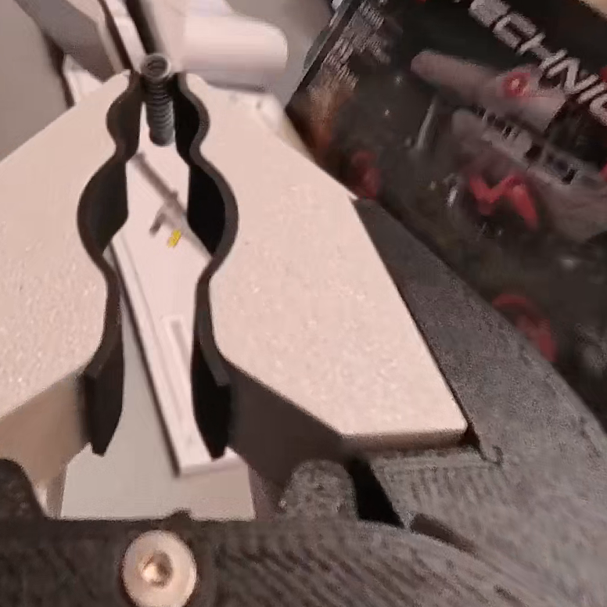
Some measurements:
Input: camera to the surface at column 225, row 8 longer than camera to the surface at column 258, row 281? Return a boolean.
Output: true
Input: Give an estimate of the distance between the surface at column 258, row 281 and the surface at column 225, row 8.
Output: 0.37 meters
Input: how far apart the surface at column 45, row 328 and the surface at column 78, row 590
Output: 0.03 meters
